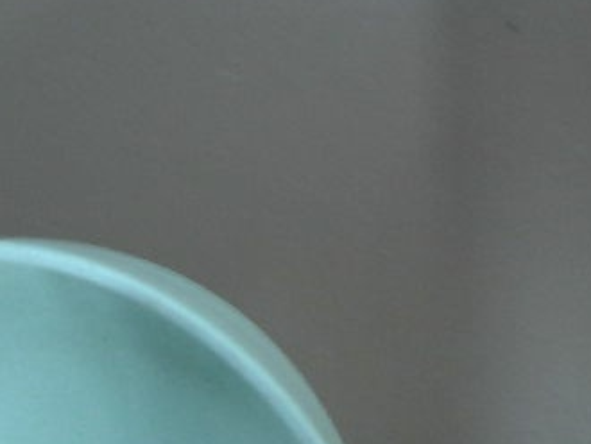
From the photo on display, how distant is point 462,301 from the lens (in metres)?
0.24

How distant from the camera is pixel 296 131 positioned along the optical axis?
0.24 meters

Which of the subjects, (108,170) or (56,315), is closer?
(56,315)

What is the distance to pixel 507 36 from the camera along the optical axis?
0.23 m

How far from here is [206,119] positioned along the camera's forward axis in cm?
24.8

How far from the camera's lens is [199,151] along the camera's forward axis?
25.0cm

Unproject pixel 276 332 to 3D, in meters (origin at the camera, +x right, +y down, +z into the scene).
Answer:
(-0.006, 0.033, 0.254)

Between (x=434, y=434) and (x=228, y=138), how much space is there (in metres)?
0.11

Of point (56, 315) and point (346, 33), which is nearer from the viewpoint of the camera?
point (56, 315)

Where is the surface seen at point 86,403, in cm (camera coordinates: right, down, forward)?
(-5.2, 4.5, 21.4)

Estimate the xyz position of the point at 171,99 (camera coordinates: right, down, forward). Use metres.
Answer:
(-0.038, -0.037, 0.249)

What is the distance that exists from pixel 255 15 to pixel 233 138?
1.48 inches

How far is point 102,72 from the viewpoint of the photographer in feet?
0.82

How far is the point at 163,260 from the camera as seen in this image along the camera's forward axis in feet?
0.84

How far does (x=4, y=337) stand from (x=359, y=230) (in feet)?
0.33

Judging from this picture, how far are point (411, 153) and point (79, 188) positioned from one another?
0.335ft

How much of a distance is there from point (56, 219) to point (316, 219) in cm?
8.1

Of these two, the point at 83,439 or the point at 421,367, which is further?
the point at 421,367

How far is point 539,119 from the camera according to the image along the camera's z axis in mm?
235

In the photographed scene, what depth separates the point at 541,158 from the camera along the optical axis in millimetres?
237

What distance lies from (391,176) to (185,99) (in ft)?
0.22
